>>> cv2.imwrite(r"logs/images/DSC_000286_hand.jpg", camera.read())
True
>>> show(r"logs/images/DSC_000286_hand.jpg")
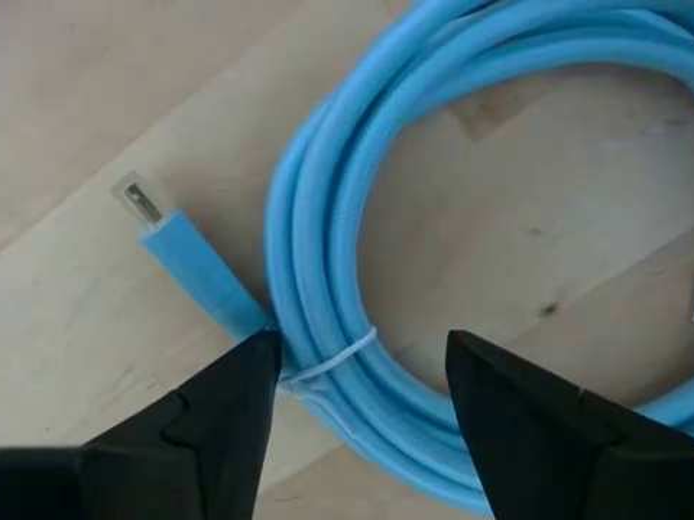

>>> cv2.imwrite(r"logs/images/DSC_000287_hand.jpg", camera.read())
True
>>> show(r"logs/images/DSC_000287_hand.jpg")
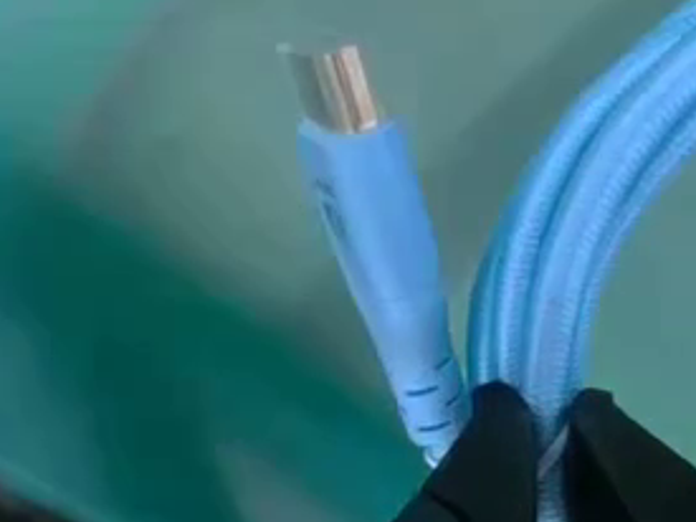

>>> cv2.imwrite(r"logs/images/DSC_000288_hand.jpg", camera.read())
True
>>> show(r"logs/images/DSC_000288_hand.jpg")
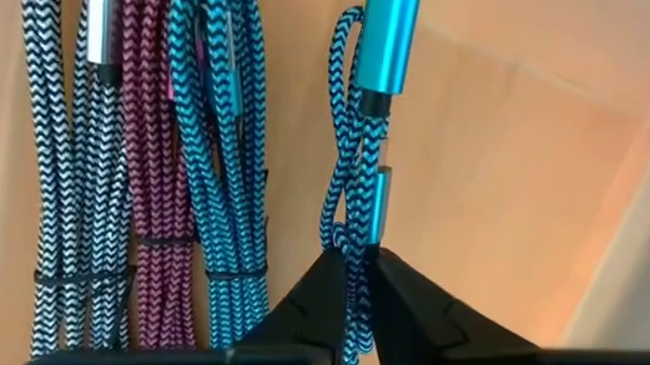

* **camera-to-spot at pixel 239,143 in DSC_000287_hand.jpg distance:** 18 centimeters
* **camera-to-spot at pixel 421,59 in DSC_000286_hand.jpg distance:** 9 centimeters
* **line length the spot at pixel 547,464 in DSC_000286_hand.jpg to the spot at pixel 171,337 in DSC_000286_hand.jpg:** 8 centimeters
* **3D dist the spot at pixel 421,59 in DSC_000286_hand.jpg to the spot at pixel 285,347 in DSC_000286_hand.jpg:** 6 centimeters
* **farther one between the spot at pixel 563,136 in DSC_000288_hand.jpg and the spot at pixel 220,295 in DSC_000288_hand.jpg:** The spot at pixel 563,136 in DSC_000288_hand.jpg
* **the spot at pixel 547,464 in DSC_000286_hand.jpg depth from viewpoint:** 7 centimeters
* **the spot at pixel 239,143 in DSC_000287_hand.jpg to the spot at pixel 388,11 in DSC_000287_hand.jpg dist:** 4 centimeters
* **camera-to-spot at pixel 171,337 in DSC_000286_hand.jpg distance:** 10 centimeters
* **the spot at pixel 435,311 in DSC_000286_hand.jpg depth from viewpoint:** 10 centimeters
